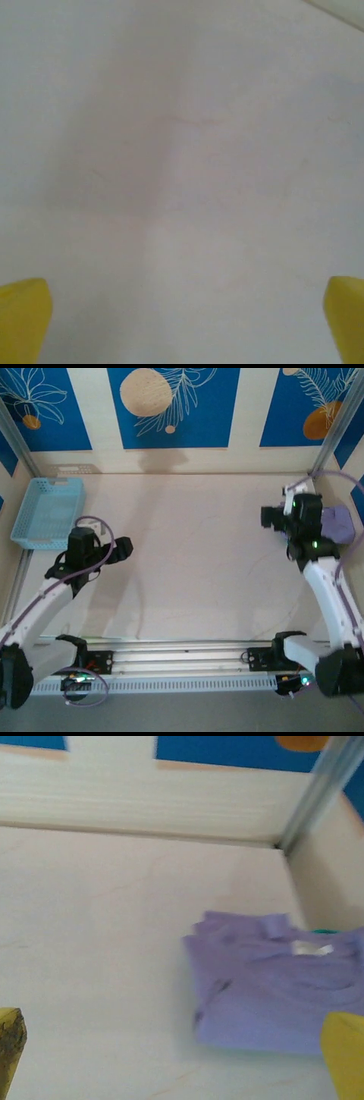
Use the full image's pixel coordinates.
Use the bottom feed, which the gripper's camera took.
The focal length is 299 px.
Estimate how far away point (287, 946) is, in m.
0.330
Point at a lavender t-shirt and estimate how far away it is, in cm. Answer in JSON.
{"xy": [284, 989], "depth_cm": 30.1}
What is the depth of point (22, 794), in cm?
47.0
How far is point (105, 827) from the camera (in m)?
0.530
